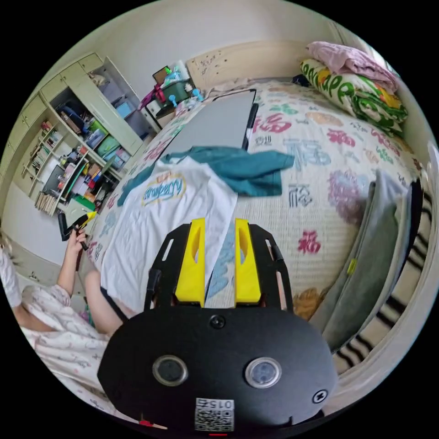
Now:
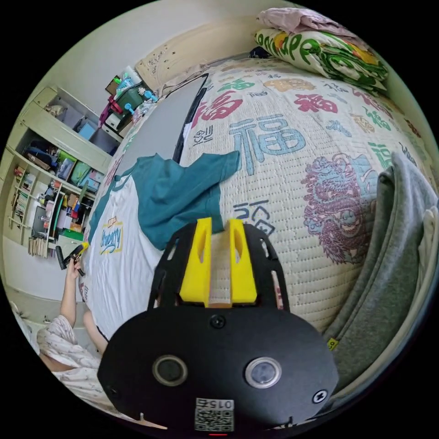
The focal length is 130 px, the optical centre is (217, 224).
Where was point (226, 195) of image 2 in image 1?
[283, 178]
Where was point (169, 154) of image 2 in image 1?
[236, 146]
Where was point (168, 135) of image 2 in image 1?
[231, 132]
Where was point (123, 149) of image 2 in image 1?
[170, 133]
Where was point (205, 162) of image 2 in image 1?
[270, 156]
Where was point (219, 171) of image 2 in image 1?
[282, 162]
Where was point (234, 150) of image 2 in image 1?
[287, 155]
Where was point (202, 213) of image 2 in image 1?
[269, 183]
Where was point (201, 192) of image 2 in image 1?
[268, 172]
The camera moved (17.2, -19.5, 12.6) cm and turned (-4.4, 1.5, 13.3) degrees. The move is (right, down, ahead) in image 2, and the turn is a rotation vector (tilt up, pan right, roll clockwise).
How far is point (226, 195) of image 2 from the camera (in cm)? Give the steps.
Match in image 1: (283, 178)
Lens distortion: too large to triangulate
Depth ≈ 31.2 cm
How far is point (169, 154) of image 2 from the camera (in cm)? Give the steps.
Match in image 1: (236, 146)
Lens distortion: too large to triangulate
Depth ≈ 45.5 cm
